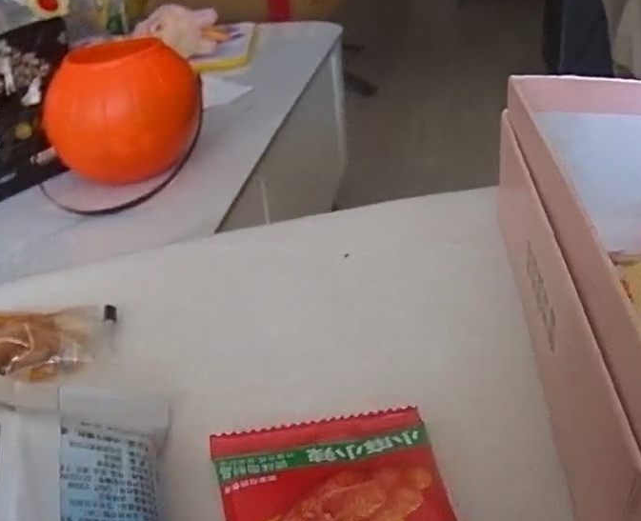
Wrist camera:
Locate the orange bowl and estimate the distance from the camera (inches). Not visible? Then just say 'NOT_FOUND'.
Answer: (122, 114), 24 in
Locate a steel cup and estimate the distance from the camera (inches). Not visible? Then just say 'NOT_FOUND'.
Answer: NOT_FOUND
